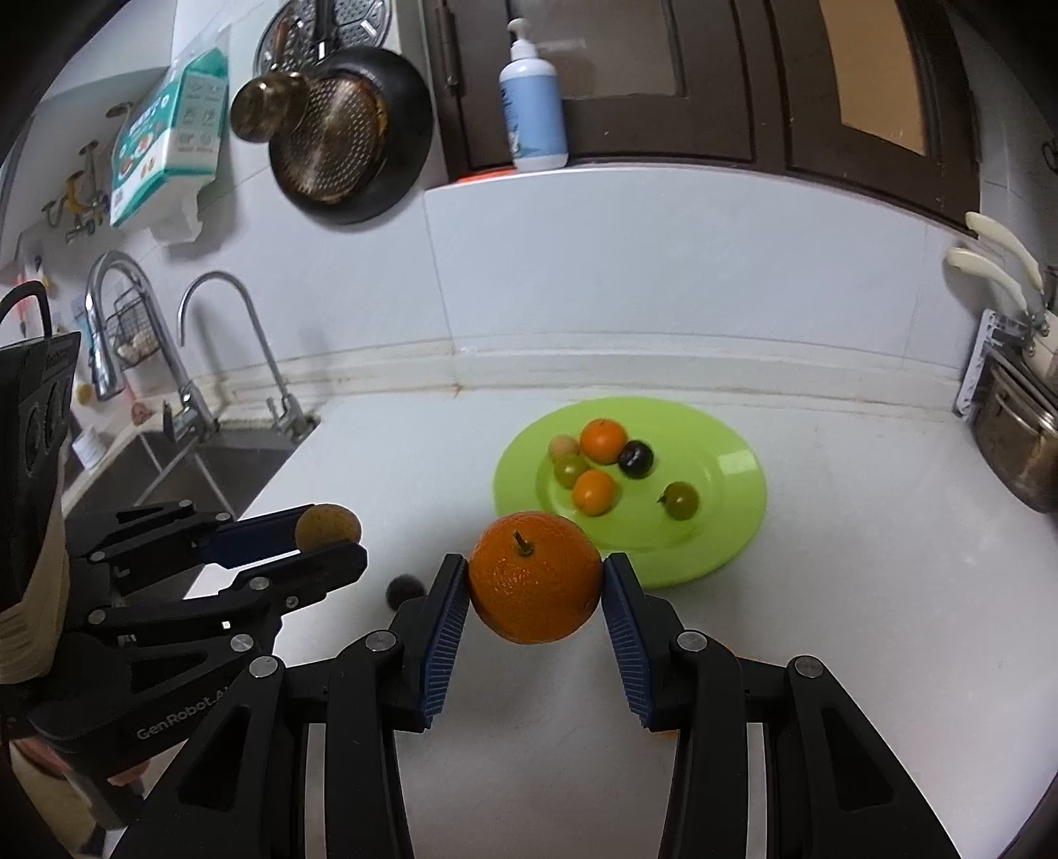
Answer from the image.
Operator: What displacement of the tap located at [291, 421], in camera-frame left/right, up/down and forward/back, would make it coincide with the green plate located at [695, 448]? Report lengths in cm. Positive means left and down and forward.
Robot: -46.4, 3.8, -12.9
Operator: Would a 9 centimeters gap between the fingers be too small for the orange located at [534, 565]?
Robot: no
Operator: Which way along the image's horizontal axis does the green plate located at [695, 448] need to go to meet the orange located at [534, 565]? Reply with left or right.
Robot: left
Operator: Image-space vertical direction needed to move the tap onto the orange located at [534, 565]: up or down?
Robot: down
Operator: Against the orange located at [534, 565], is the tap farther from or nearer to the camera? Reply farther or closer.
Robot: farther
